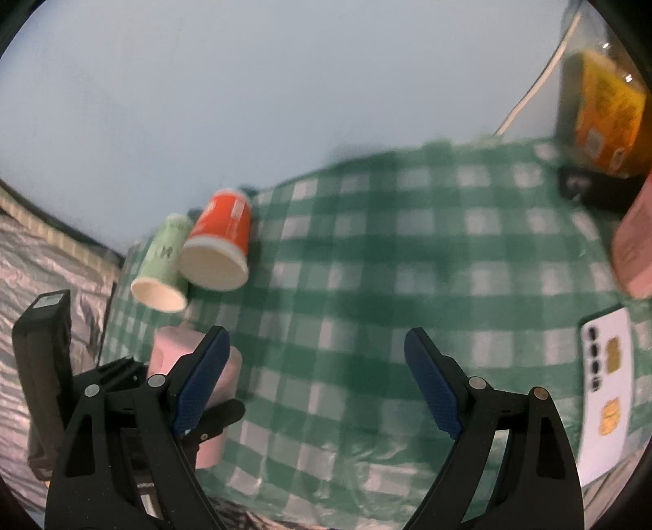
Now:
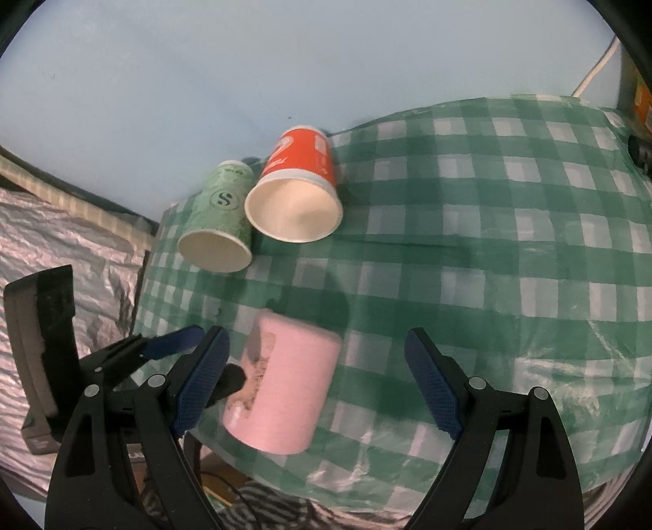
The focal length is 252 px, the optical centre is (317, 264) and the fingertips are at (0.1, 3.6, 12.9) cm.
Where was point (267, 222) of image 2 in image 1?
[194, 275]
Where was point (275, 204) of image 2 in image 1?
[198, 263]
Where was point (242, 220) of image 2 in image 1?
[178, 271]
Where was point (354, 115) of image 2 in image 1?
[279, 172]
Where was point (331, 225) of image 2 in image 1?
[241, 280]
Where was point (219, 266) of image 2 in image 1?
[165, 305]
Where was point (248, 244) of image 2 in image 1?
[184, 290]
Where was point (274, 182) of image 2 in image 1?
[194, 247]
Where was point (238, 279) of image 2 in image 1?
[179, 316]
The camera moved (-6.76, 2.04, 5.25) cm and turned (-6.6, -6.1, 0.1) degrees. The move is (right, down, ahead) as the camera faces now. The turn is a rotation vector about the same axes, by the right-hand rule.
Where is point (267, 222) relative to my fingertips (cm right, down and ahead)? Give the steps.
Same point in image 1: (194, 275)
Lens distortion: too large to triangulate
Depth by eye ≈ 24.4 cm
Right of the camera = (x − centre x) × depth ÷ focal length = (267 − 317) × 24.4 ÷ 252 = -4.8 cm
Down from the camera = (y − centre y) × depth ÷ focal length = (222 − 264) × 24.4 ÷ 252 = -4.1 cm
Offset = (right, down, depth) − fingertips = (-4.8, -4.1, 24.4) − (0.1, 3.6, 12.9) = (-4.9, -7.7, 11.5) cm
Would closing now pinch that exact spot? no
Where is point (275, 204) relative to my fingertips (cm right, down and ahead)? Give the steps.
Same point in image 1: (198, 263)
Lens distortion: too large to triangulate
Depth by eye ≈ 24.6 cm
Right of the camera ≈ -4.2 cm
Down from the camera ≈ -6.0 cm
Offset = (right, down, depth) − fingertips = (-4.2, -6.0, 24.6) − (0.1, 3.6, 12.9) = (-4.3, -9.6, 11.7) cm
Would closing now pinch that exact spot? no
